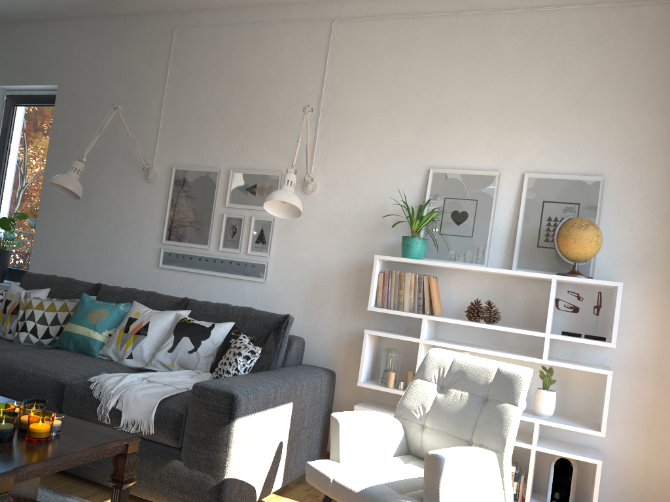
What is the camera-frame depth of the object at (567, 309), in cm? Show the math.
Edge pixels: (574, 291), (571, 336)
True span across the line of sight ~ 21.6 cm
Apparent span = sqrt((574 - 571)**2 + (336 - 291)**2) = 45 px
Focal length ~ 580 px
Depth = focal length * true span / apparent span = 580 * 21.6 / 45 = 278.4 cm
